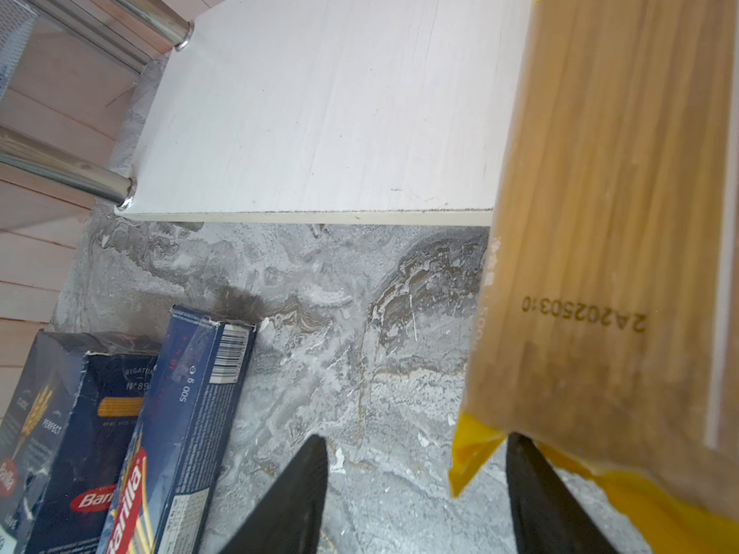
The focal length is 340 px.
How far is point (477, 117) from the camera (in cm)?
14.6
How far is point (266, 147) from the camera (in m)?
0.219
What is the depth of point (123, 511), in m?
0.232
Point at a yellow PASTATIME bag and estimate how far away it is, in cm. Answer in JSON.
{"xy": [662, 343], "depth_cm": 7.6}
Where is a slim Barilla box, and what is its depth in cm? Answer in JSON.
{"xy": [172, 461], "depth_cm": 23.0}
